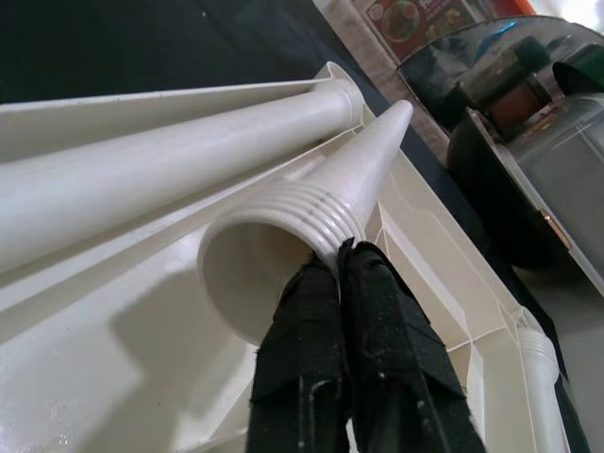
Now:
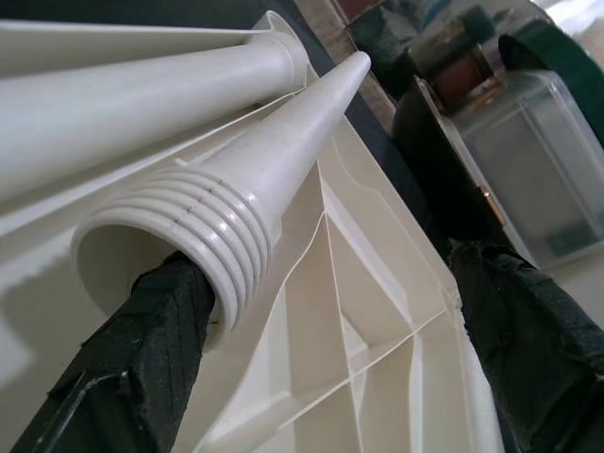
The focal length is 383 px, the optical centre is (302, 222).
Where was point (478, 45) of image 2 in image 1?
[533, 74]
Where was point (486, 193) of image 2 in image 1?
[547, 217]
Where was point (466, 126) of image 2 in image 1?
[522, 153]
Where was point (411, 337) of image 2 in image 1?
[469, 343]
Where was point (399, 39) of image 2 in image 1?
[450, 74]
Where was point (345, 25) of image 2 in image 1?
[397, 66]
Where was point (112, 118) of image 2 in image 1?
[226, 151]
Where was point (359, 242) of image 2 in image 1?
[415, 259]
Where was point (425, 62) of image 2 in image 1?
[477, 94]
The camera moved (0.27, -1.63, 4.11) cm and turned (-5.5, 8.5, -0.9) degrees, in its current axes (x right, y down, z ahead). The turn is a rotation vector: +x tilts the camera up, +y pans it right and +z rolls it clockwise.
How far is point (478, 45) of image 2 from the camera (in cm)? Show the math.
Same point in image 1: (533, 74)
Lens distortion: small
Without the rotation = (533, 74) rotated by (5.5, -8.5, 0.9) degrees = (471, 46)
Disparity in x = 471 - 478 = -7 px, too small to triangulate
Depth ≈ 91.7 cm
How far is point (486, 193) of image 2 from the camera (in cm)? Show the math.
Same point in image 1: (547, 217)
Lens distortion: small
Without the rotation = (547, 217) rotated by (5.5, -8.5, 0.9) degrees = (475, 185)
Disparity in x = 475 - 486 = -11 px
Pixels from centre = 475 - 302 = 173 px
Depth = (focal length * move right - pixels from centre * move ahead) / disparity = (383 * 0.27 - 173 * 4.11) / (-11) = (103.41 - 711.03) / (-11) = -607.62 / (-11) = 55.2 cm
